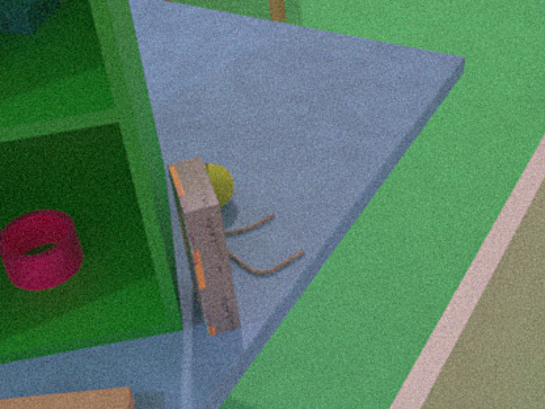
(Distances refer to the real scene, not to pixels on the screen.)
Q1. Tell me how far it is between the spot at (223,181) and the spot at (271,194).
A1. Around 0.08 meters.

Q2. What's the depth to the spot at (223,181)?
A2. Depth: 1.20 meters.

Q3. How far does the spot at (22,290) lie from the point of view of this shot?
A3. Its depth is about 1.12 meters.

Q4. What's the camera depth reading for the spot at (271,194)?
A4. That's 1.24 meters.

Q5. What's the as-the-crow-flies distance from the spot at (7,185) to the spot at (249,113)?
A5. Estimated: 0.37 meters.

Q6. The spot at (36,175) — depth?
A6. Its depth is about 1.27 meters.

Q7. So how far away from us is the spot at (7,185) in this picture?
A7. Approximately 1.27 meters.

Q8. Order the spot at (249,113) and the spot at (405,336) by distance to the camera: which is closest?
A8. Pretty sure it's the spot at (249,113).

